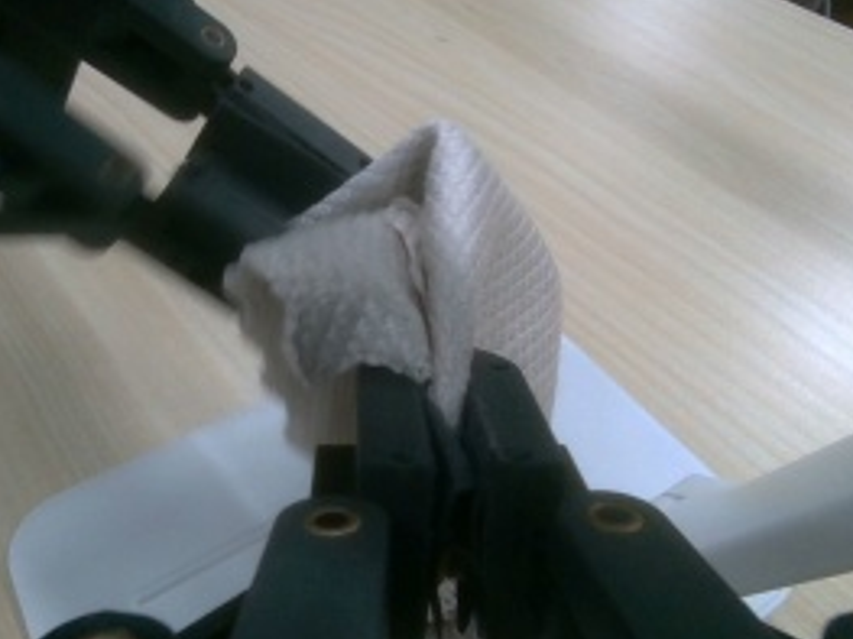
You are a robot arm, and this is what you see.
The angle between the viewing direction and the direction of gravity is 42°.
